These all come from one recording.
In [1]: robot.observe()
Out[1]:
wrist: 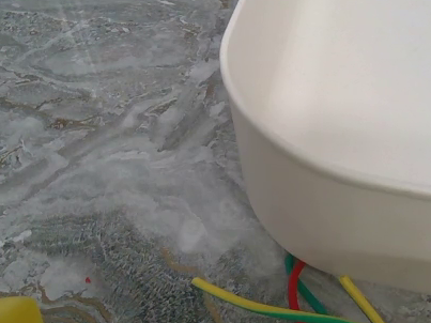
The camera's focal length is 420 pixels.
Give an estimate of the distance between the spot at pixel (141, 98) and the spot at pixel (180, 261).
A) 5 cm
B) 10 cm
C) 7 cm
B
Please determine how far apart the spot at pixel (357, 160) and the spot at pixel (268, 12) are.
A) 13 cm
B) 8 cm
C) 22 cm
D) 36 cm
B
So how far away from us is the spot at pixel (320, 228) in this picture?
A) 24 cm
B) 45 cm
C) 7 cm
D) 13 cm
D
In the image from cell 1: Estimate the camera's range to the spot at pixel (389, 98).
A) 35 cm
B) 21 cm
B
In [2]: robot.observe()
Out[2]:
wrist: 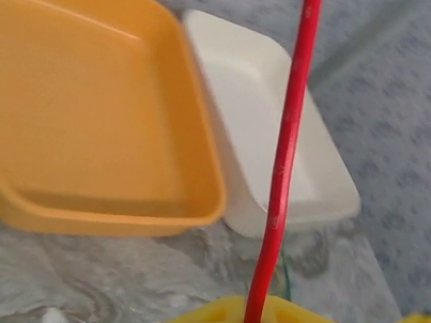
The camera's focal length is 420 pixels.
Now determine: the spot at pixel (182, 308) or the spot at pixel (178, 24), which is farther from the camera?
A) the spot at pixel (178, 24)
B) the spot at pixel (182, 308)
A
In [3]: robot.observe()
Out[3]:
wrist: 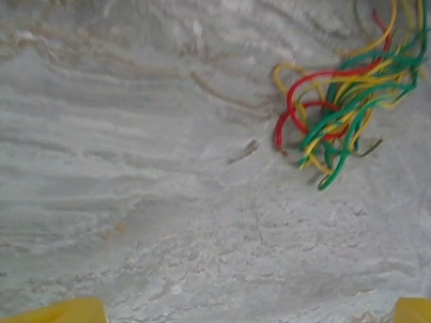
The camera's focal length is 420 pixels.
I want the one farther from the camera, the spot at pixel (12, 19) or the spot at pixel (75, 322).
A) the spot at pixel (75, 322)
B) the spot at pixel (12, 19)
B
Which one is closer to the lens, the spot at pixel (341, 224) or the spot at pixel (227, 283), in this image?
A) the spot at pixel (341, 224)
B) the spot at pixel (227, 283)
B
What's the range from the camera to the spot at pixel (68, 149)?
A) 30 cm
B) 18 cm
B
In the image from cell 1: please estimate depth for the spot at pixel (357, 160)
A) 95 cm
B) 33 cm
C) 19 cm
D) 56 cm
C
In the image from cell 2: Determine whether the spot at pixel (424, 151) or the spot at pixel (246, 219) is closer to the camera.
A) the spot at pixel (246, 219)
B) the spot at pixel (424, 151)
A
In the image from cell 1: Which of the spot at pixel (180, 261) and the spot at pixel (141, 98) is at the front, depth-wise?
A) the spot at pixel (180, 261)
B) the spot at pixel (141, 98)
A
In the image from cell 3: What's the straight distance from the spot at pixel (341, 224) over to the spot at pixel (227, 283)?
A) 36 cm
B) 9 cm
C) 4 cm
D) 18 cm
B
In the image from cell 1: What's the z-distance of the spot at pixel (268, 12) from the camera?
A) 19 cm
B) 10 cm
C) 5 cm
A
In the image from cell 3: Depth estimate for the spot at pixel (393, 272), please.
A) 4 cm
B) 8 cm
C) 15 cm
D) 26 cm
D
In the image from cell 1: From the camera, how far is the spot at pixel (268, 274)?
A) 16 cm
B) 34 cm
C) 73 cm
A
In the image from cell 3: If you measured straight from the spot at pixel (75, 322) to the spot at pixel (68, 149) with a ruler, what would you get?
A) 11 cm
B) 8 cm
A
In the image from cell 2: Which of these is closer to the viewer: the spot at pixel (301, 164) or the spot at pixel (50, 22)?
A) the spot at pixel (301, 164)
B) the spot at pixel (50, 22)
B
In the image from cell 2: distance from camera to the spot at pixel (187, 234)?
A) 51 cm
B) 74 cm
A
